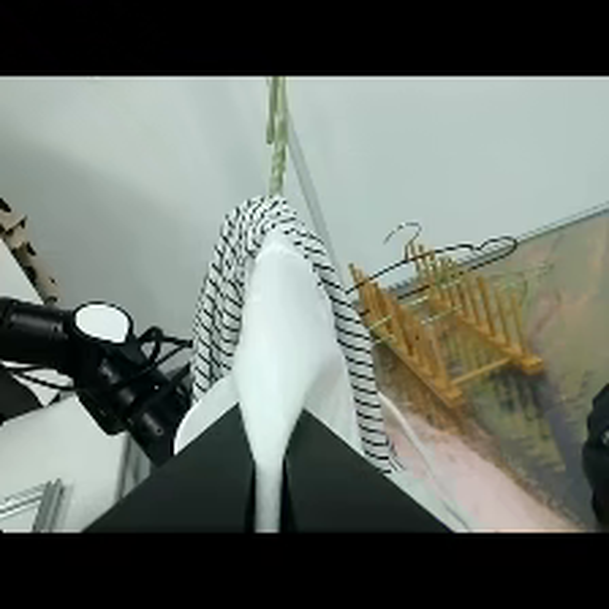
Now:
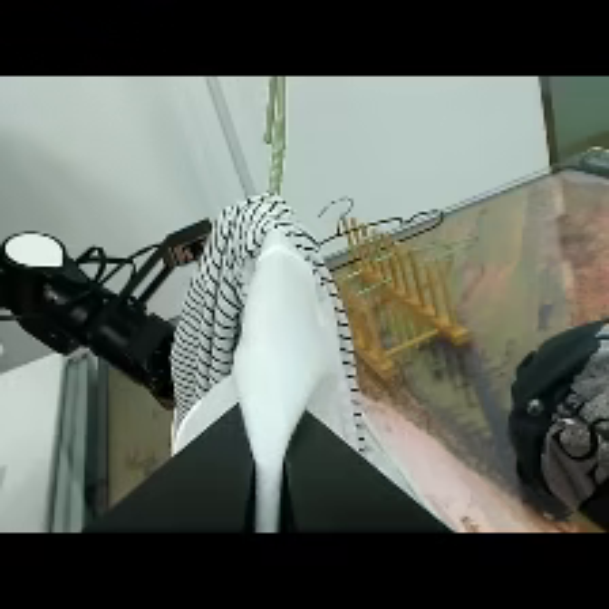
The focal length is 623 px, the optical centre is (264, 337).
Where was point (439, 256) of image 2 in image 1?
[511, 284]
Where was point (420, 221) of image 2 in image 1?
[492, 249]
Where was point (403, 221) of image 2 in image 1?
[474, 248]
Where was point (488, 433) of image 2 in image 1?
[560, 467]
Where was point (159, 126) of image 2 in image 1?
[229, 157]
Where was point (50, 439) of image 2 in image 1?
[115, 458]
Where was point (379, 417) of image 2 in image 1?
[442, 447]
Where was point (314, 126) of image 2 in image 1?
[382, 154]
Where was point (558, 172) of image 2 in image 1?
out of view
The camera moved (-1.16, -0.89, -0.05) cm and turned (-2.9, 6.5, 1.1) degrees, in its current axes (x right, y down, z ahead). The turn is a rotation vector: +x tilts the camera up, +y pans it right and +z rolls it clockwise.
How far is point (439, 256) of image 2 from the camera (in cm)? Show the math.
Same point in image 1: (511, 284)
Lens distortion: small
Corrected for the turn = (511, 284) rotated by (2.9, -6.5, -1.1) degrees = (432, 251)
Parallax in x = 432 - 439 = -7 px, too small to triangulate
Depth ≈ 106.3 cm
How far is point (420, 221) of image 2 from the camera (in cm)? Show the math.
Same point in image 1: (492, 249)
Lens distortion: small
Corrected for the turn = (492, 249) rotated by (2.9, -6.5, -1.1) degrees = (414, 216)
Parallax in x = 414 - 420 = -6 px, too small to triangulate
Depth ≈ 121.9 cm
